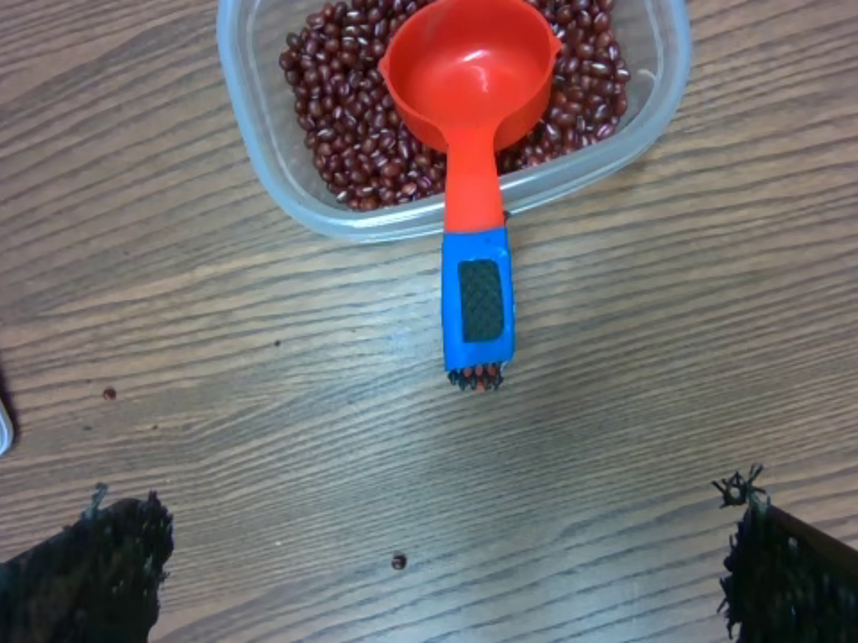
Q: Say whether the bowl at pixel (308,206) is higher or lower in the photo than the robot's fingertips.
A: Higher.
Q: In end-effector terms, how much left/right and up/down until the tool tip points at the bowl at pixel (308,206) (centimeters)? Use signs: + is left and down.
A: +5.3, -2.2
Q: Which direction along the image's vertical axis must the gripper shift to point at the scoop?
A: up
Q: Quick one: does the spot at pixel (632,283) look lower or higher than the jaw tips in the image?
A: Higher.
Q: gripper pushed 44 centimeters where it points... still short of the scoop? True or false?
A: False.
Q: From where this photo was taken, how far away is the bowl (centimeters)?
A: 20.6
